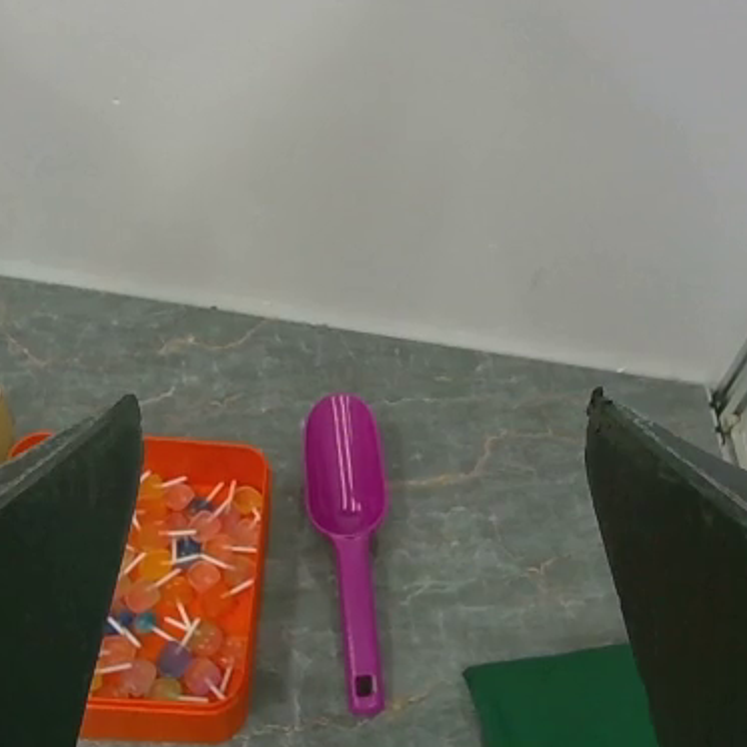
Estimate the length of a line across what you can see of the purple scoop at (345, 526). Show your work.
Actual size ≈ 18.9 cm
Endpoints: (345, 395), (345, 657)
Size in pixels = 657 − 395 = 262 px
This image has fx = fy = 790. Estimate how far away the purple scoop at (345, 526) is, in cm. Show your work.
Depth = focal length × actual size / size in pixels = 790 × 18.9 / 262 = 57.0 cm
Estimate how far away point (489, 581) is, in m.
0.58
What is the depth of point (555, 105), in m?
0.59
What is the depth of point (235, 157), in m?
0.65
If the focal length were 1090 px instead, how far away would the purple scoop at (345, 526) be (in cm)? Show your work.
Depth = focal length × actual size / size in pixels = 1090 × 18.9 / 262 = 78.6 cm
